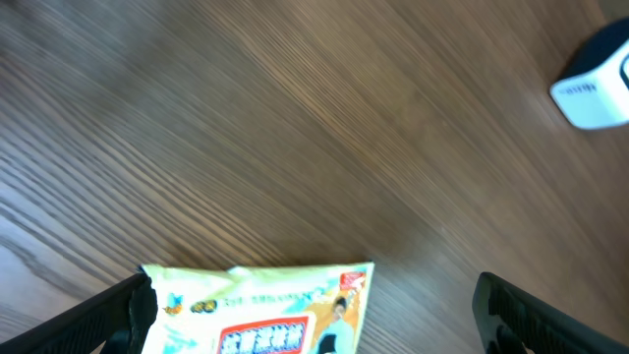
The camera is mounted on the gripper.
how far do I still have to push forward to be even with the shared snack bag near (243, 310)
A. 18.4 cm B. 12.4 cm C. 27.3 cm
B
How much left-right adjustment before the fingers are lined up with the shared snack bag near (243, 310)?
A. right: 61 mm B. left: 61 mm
B
